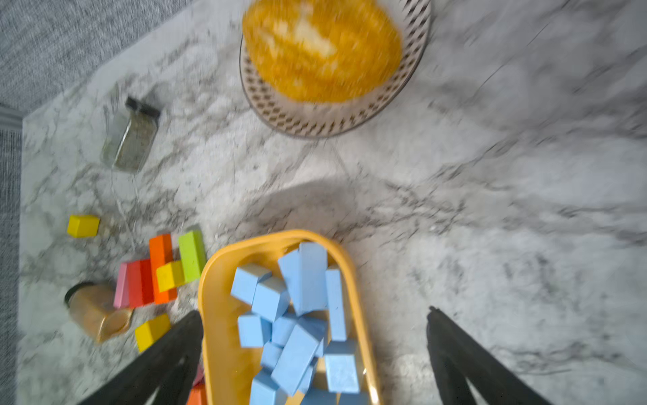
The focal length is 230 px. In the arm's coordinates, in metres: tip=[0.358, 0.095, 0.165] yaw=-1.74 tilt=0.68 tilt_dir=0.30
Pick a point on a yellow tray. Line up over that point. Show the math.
Yellow tray: pixel (232, 363)
Spot straight below the gripper: (367, 268)
Gap right in the image ≈ -0.146 m
Gap up in the image ≈ -0.101 m
Image right, in the arm's axes = (cos(yaw), sin(yaw)) = (cos(-1.74), sin(-1.74)) = (-0.168, -0.986)
Image up, in the arm's axes = (-sin(yaw), cos(yaw)) = (0.986, -0.168)
Move = gap right · image right + gap up · image up = -0.146 · (-0.168, -0.986) + (-0.101) · (0.986, -0.168) = (-0.075, 0.161) m
Target = tip + move = (0.358, 0.095) + (-0.075, 0.161) = (0.283, 0.256) m
Length of the move = √((-0.075)² + 0.161²) = 0.178 m
Lined up before the move (within 0.02 m)? 0.178 ≥ 0.02, so no
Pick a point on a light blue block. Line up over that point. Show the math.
Light blue block: pixel (270, 304)
Spot straight below the gripper: (367, 268)
Gap right in the image ≈ -0.100 m
Gap up in the image ≈ -0.037 m
Image right, in the arm's axes = (cos(yaw), sin(yaw)) = (cos(-1.74), sin(-1.74)) = (-0.168, -0.986)
Image up, in the arm's axes = (-sin(yaw), cos(yaw)) = (0.986, -0.168)
Move = gap right · image right + gap up · image up = -0.100 · (-0.168, -0.986) + (-0.037) · (0.986, -0.168) = (-0.020, 0.105) m
Target = tip + move = (0.358, 0.095) + (-0.020, 0.105) = (0.338, 0.200) m
Length of the move = √((-0.020)² + 0.105²) = 0.107 m
Lined up before the move (within 0.02 m)? 0.107 ≥ 0.02, so no
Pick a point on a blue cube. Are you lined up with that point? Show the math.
Blue cube: pixel (344, 366)
Spot straight below the gripper: (367, 268)
Gap right in the image ≈ -0.018 m
Gap up in the image ≈ -0.078 m
Image right, in the arm's axes = (cos(yaw), sin(yaw)) = (cos(-1.74), sin(-1.74)) = (-0.168, -0.986)
Image up, in the arm's axes = (-sin(yaw), cos(yaw)) = (0.986, -0.168)
Move = gap right · image right + gap up · image up = -0.018 · (-0.168, -0.986) + (-0.078) · (0.986, -0.168) = (-0.074, 0.031) m
Target = tip + move = (0.358, 0.095) + (-0.074, 0.031) = (0.284, 0.126) m
Length of the move = √((-0.074)² + 0.031²) = 0.080 m
Lined up (within 0.02 m)? 0.080 ≥ 0.02, so no
